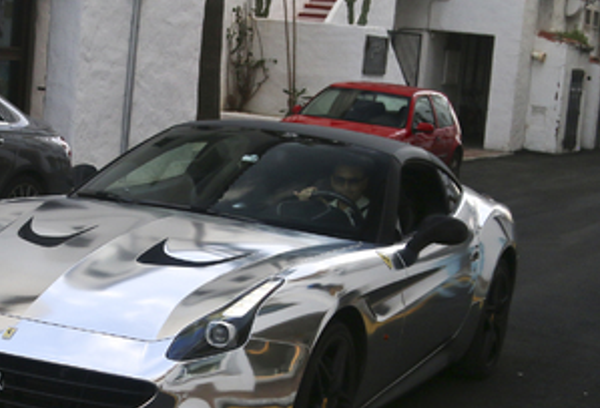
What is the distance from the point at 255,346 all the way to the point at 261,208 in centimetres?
140

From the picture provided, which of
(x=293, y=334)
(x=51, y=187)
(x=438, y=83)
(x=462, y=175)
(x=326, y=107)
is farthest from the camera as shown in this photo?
(x=438, y=83)

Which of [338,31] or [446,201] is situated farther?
[338,31]

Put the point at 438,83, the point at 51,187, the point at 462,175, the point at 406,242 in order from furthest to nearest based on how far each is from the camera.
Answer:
the point at 438,83 > the point at 462,175 > the point at 51,187 > the point at 406,242

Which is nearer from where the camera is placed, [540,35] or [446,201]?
[446,201]

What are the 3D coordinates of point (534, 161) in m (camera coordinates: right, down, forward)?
(5.62, -1.01, 32.09)

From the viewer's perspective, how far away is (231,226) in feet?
19.5

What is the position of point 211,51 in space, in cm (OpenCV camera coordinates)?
(-141, -244, 2091)

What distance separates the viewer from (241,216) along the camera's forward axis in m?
6.15

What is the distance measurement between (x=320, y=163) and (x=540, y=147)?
101 ft

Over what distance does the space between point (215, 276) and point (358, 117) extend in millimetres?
13728

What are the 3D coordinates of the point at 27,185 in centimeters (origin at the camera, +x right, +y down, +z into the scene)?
(-222, -15, 1053)

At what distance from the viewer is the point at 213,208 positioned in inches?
244

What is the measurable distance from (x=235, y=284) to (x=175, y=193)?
1.33 metres

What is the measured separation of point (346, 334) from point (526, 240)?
10.2 m

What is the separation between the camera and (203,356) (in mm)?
4801

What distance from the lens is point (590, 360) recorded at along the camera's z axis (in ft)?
29.0

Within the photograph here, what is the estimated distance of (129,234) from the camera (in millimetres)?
5605

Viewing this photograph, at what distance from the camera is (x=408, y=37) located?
116 ft

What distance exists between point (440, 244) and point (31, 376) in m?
2.48

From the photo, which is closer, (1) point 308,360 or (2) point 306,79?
(1) point 308,360

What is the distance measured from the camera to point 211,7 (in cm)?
2027

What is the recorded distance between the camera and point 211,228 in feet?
19.2
